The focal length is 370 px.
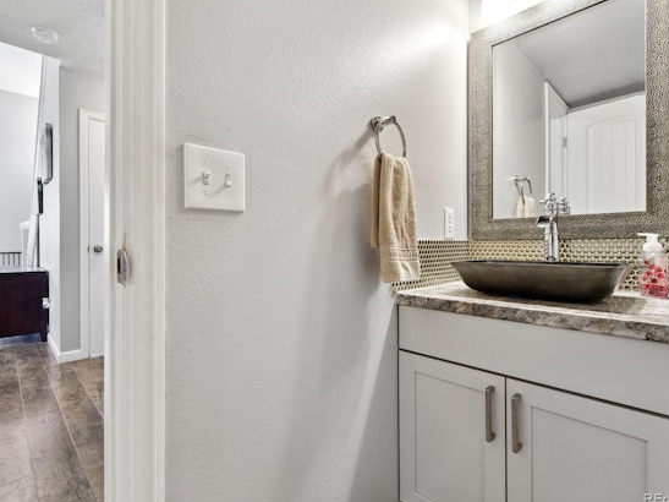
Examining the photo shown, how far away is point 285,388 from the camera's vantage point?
905mm

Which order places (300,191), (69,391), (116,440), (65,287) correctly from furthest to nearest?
1. (65,287)
2. (69,391)
3. (300,191)
4. (116,440)

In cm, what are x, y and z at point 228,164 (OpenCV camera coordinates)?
(-22, -18, 77)

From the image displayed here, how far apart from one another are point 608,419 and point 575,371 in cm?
11

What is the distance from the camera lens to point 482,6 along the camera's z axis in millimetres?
1637

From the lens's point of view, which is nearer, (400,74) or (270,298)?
(270,298)

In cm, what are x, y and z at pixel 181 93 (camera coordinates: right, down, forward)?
(-30, -30, 71)

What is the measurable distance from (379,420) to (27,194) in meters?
6.83

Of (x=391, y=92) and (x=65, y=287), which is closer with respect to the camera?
(x=391, y=92)

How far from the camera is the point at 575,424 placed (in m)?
0.88

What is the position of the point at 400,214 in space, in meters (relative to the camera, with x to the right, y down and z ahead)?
(0.20, -0.11, 1.10)

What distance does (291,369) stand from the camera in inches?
36.2

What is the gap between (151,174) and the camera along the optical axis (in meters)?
0.67

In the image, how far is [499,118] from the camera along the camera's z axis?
5.27 ft

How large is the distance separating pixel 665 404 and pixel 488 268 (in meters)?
0.50

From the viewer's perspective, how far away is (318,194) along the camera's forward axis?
0.97m

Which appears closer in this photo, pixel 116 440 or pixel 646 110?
pixel 116 440

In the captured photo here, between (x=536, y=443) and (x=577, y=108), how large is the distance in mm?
1220

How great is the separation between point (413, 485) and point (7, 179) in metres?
7.01

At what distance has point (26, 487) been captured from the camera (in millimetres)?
1397

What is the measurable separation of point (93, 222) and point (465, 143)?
2.85m

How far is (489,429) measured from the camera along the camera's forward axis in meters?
1.00

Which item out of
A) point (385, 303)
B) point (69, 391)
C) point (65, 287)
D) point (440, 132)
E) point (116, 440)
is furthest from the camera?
point (65, 287)
